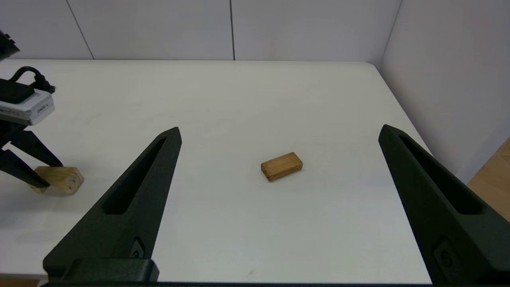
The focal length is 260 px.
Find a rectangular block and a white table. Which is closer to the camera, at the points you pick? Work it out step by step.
Rectangular block: at (281, 166), depth ≈ 40.0 cm
White table: at (238, 99), depth ≈ 58.3 cm
Compare the depths: 40.0 < 58.3
Closer to the camera: rectangular block
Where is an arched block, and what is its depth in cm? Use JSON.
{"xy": [59, 179], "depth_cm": 36.3}
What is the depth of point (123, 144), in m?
0.468
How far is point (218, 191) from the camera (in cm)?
38.6
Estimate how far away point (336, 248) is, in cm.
31.7
